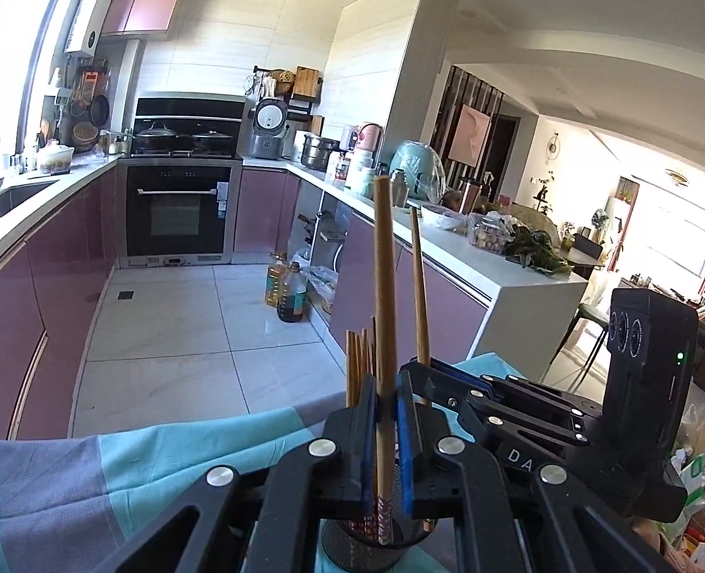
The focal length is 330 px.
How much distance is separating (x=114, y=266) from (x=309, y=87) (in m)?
1.96

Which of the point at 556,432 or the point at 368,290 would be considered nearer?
the point at 556,432

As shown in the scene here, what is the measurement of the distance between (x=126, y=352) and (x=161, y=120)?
1586mm

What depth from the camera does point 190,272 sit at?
207.0cm

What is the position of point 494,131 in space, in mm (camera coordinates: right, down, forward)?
(1728, -1961, 3537)

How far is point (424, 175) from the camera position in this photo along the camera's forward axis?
5.147 feet

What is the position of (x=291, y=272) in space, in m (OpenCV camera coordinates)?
(-0.324, -0.077, 1.754)

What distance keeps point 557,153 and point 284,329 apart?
442.6 cm

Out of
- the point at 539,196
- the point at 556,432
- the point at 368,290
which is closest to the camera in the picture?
the point at 556,432

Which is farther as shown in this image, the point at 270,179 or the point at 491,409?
the point at 270,179

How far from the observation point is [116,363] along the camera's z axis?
119.0cm

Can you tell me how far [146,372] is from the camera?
121.0 cm

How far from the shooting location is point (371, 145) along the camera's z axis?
64.84 inches

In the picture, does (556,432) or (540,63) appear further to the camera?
(540,63)

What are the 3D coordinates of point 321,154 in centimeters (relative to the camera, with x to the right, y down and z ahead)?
(-20.3, -80.8, 191.8)

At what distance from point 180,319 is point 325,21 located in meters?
2.46

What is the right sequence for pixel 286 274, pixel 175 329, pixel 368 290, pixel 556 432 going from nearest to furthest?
pixel 556 432 → pixel 368 290 → pixel 175 329 → pixel 286 274

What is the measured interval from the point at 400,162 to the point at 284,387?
1212 millimetres

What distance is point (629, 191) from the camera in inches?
150.78

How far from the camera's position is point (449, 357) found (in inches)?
34.47

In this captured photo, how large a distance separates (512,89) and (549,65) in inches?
55.33

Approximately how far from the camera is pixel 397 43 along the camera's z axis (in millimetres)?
1475

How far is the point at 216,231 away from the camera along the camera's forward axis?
6.985ft
